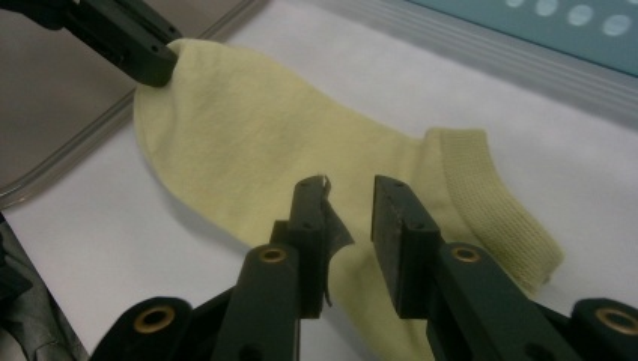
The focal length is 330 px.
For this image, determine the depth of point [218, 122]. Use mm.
144 mm
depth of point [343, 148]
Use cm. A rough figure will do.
15 cm
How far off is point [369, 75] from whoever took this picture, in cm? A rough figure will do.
18 cm
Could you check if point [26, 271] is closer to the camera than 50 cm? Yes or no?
yes
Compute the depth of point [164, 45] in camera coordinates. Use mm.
140 mm
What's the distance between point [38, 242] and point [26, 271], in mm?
206 mm
